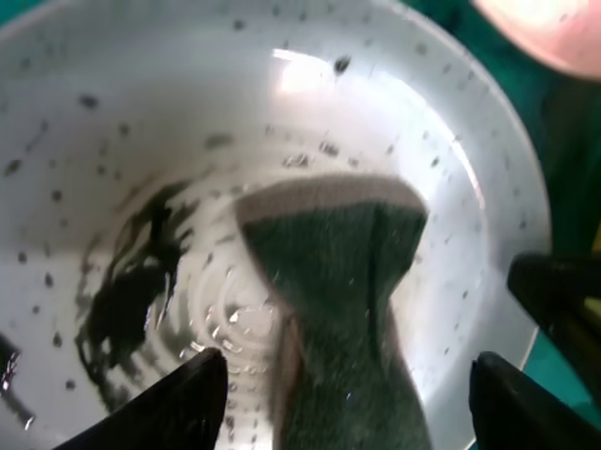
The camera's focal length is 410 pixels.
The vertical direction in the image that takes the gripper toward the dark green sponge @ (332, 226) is up.
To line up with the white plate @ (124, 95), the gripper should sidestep left.
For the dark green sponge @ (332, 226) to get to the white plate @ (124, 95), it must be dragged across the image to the left.
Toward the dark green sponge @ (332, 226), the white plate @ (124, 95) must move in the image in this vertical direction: down.
